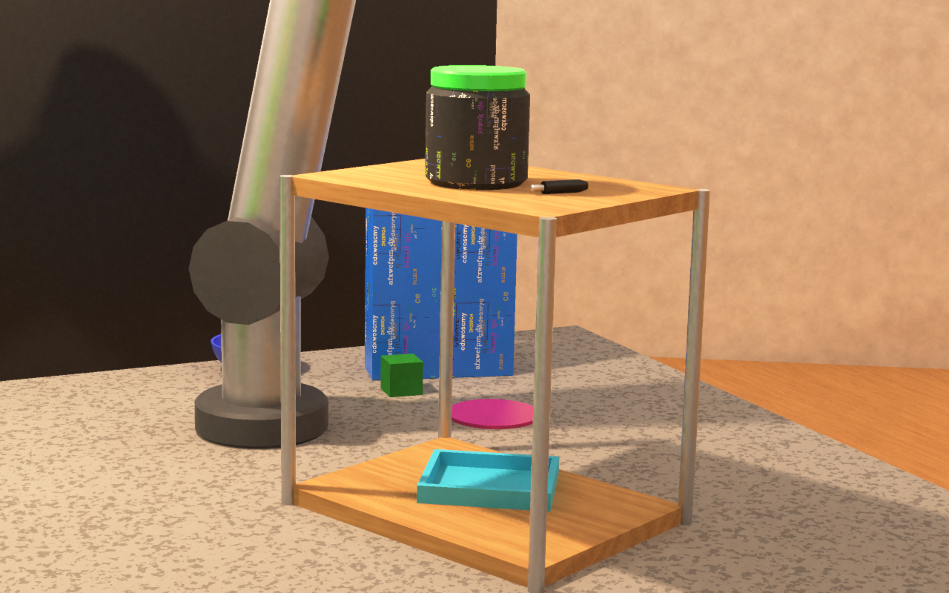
**Could you estimate how far the point at column 812, row 103 is from the camera?**
4.94 m

**Could you estimate how far the point at column 85, row 161 is from the camera?**
2.05 m

**Could you estimate how far the box at column 417, row 295 is from the camera?**
1.80 m

**Could you estimate how far the block at column 401, row 375 is from the camera?**
1.75 m

